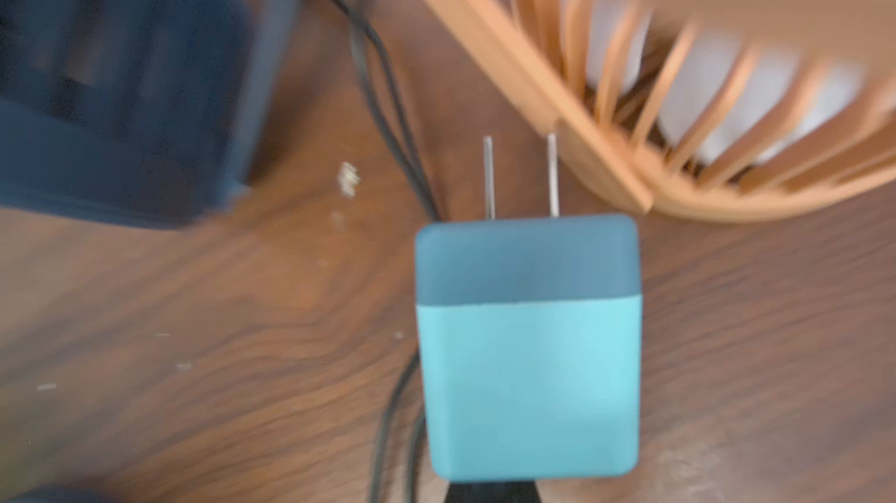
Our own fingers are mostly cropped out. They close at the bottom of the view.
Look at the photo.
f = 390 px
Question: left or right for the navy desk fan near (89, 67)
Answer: left

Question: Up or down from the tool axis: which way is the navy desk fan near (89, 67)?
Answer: up

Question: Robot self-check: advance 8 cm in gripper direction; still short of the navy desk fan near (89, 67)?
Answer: nope

